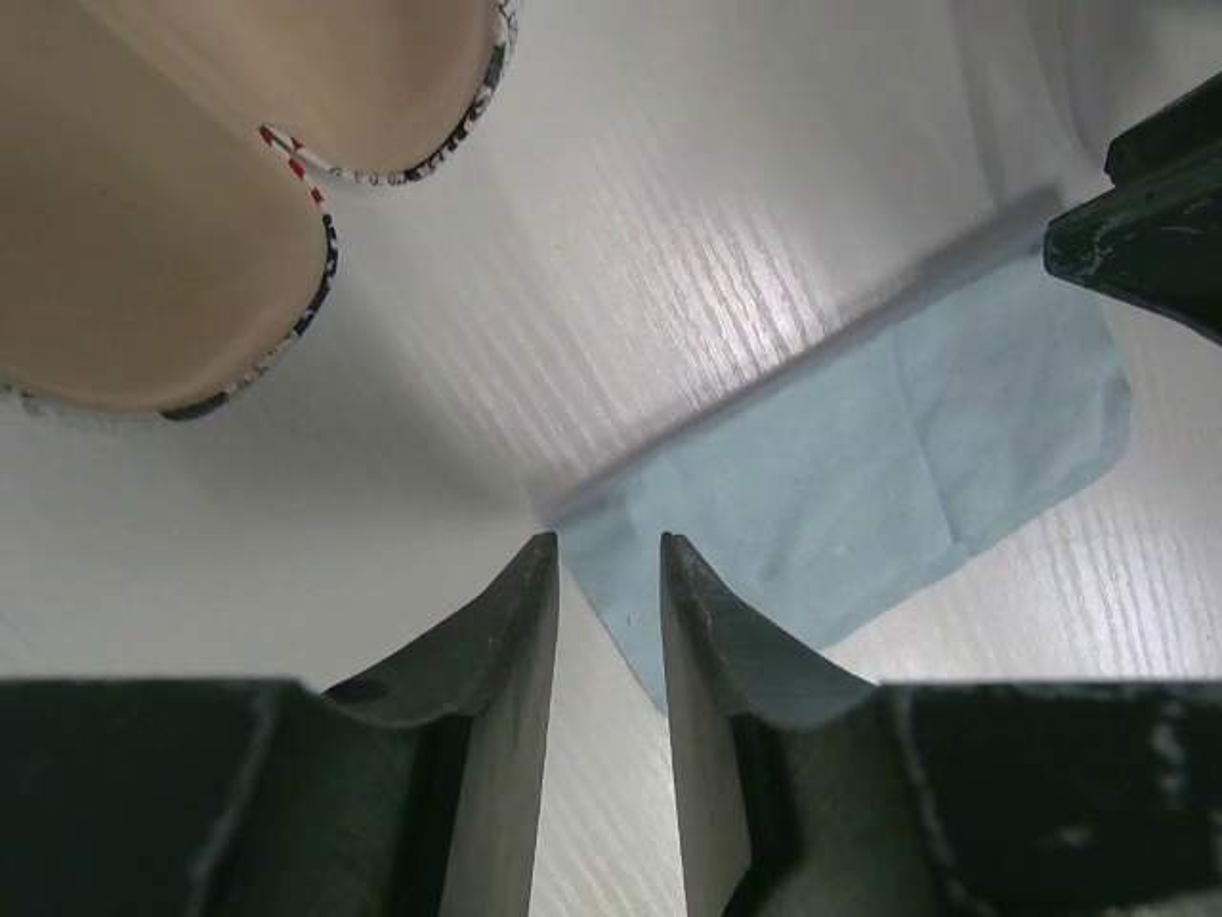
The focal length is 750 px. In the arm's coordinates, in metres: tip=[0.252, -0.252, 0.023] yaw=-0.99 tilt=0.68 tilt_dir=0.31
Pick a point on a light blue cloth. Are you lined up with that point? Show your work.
Light blue cloth: pixel (846, 488)
Spot straight below the gripper: (595, 531)
Offset right in the image ≈ 0.060 m
Offset up in the image ≈ 0.006 m
Image right, in the arm's axes = (cos(yaw), sin(yaw)) = (cos(-0.99), sin(-0.99)) = (0.549, -0.836)
Image up, in the arm's axes = (-sin(yaw), cos(yaw)) = (0.836, 0.549)
Move = offset right * image right + offset up * image up = 0.060 * (0.549, -0.836) + 0.006 * (0.836, 0.549) = (0.038, -0.047) m
Target = tip + move = (0.252, -0.252) + (0.038, -0.047) = (0.290, -0.299) m
Distance to move = sqrt(0.038^2 + (-0.047)^2) = 0.060 m
Lined up (within 0.02 m)? 0.060 >= 0.02, so no
